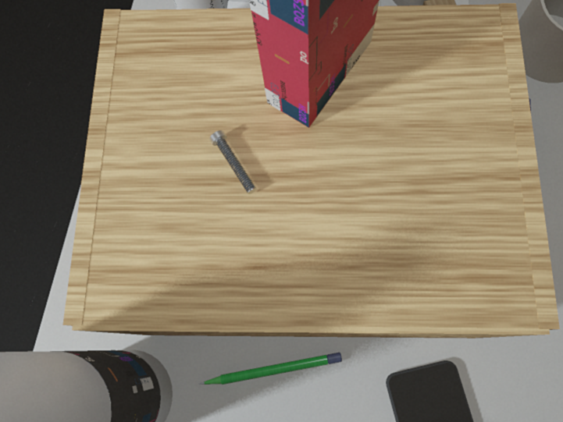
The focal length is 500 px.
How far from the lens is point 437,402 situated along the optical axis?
1.527ft

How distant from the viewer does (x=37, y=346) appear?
50.8 cm

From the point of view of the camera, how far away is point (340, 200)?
0.363 metres

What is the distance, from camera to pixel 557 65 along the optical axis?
0.519 metres

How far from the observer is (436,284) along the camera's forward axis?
1.127 feet

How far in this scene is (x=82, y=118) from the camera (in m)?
1.545

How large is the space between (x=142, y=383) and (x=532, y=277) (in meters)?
0.310

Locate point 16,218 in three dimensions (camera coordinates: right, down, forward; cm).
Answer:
(-77.0, 2.2, 147.2)

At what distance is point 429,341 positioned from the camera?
48.8 centimetres

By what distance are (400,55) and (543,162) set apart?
0.242m

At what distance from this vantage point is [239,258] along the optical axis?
356mm

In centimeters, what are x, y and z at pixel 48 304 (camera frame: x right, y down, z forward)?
(-23.8, 9.6, 51.9)

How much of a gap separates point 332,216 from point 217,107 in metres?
0.124

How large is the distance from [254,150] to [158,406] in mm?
243

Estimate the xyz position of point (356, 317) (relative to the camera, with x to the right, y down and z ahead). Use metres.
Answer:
(0.051, 0.072, 0.341)

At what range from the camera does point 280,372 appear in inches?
18.94
